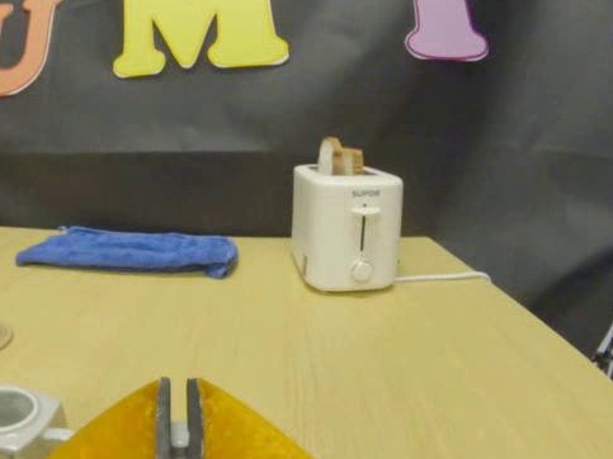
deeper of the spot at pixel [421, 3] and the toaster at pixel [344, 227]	The spot at pixel [421, 3].
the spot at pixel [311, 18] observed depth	638mm.
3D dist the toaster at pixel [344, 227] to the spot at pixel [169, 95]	453mm.
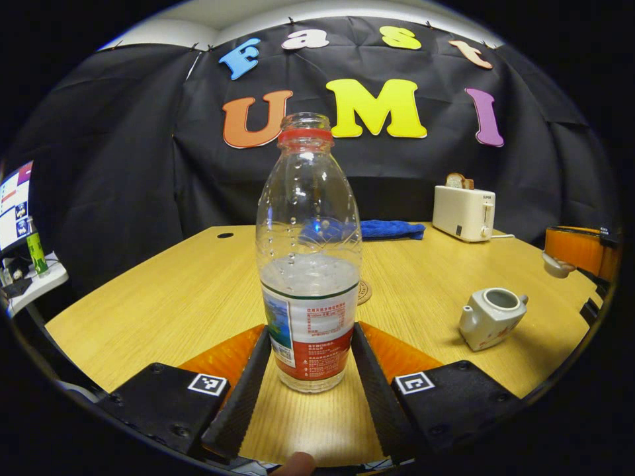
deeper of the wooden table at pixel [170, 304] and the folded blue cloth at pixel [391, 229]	The folded blue cloth.
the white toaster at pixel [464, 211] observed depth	436mm.
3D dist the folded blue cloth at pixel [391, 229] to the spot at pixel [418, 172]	269mm.
